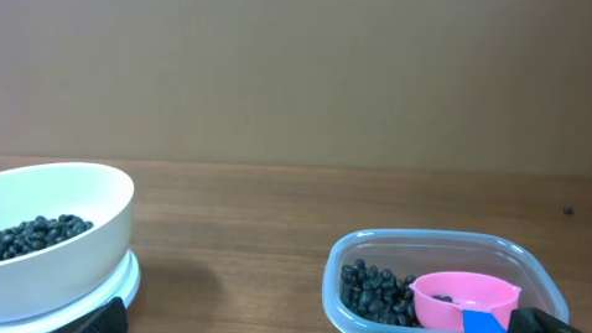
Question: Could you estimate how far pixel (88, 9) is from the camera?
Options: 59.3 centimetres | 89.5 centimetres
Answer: 59.3 centimetres

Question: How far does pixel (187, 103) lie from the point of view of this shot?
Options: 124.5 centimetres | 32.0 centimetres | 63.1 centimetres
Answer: 63.1 centimetres

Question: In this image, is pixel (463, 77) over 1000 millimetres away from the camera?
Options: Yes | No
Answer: No

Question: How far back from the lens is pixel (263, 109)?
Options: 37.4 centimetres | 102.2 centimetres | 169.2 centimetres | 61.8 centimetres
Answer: 61.8 centimetres

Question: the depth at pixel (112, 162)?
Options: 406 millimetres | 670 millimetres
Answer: 670 millimetres

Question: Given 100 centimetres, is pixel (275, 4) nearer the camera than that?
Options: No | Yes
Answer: Yes

